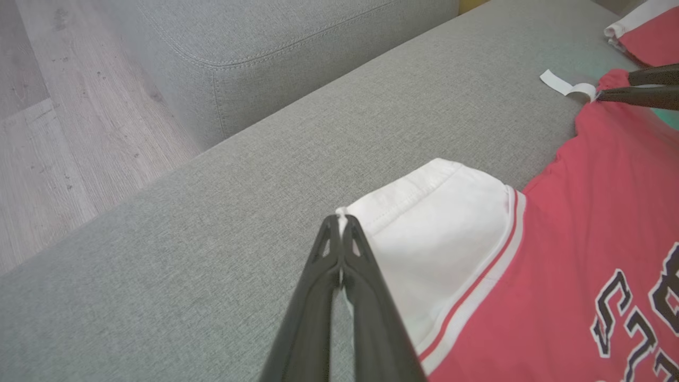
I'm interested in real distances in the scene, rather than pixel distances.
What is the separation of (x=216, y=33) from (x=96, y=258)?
29.5 cm

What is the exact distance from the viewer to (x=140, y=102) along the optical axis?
698mm

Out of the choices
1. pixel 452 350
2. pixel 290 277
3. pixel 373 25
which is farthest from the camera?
pixel 373 25

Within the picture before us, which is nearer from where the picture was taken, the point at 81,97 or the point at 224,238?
the point at 224,238

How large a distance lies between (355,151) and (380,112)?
5.4cm

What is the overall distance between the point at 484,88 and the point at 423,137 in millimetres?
101

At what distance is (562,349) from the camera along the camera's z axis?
15.4cm

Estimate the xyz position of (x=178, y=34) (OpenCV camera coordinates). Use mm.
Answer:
(-210, -220, 329)

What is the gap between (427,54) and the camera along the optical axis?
0.298 metres

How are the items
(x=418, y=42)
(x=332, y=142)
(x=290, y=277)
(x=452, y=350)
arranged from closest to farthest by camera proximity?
(x=452, y=350), (x=290, y=277), (x=332, y=142), (x=418, y=42)

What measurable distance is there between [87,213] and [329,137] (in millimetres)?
651

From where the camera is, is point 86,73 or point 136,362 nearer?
point 136,362

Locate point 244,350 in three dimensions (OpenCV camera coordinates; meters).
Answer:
(-0.058, 0.092, 0.158)

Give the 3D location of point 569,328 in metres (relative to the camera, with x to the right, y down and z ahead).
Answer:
(0.150, 0.082, 0.160)

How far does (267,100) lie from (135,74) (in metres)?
0.665

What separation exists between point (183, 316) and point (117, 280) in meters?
0.058

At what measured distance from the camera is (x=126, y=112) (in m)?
0.680

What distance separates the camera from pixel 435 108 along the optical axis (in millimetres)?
250

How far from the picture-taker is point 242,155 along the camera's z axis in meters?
0.229

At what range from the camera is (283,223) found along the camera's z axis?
0.638 feet

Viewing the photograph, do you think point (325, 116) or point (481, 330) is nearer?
point (481, 330)

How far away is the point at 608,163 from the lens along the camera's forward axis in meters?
0.214

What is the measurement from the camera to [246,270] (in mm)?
179
